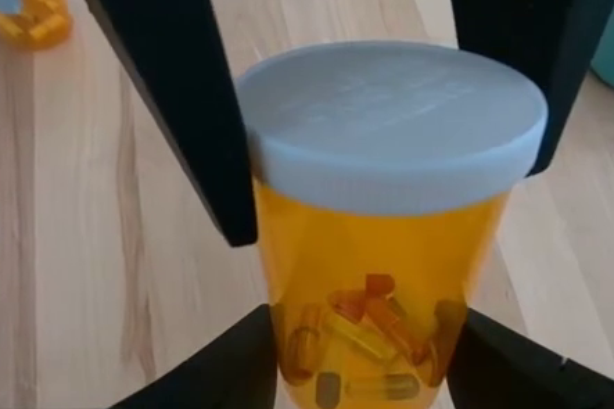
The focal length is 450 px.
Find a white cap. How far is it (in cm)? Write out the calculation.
Location: (397, 125)
Edges: (248, 128), (544, 128)
Size in pixels = 544 - 248 = 296 px
Real size ~ 3.6 cm
Distance = focal length * real size / size in pixels = 450 * 3.6 / 296 = 5.5 cm
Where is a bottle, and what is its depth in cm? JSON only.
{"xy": [29, 14], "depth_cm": 22.0}
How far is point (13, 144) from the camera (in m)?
0.22
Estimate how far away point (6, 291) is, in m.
0.20
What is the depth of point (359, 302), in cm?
6.8
